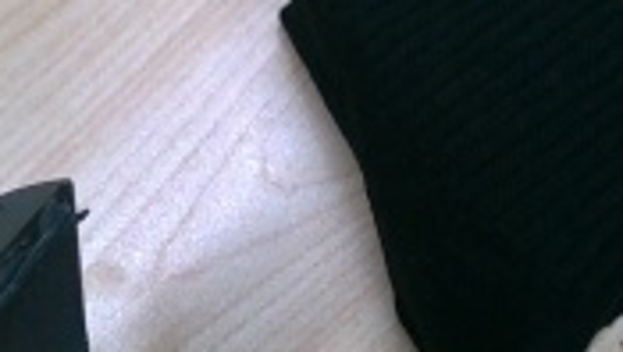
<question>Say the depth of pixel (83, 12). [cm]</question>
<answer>about 15.7 centimeters</answer>
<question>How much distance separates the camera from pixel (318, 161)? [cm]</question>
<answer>about 15.4 centimeters</answer>
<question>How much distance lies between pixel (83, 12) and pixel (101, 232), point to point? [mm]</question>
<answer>about 46 millimeters</answer>
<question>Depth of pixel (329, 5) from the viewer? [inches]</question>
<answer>about 5.7 inches</answer>
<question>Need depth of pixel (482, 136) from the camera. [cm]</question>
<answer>about 13.7 centimeters</answer>
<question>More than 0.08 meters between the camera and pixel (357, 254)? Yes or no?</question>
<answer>yes</answer>
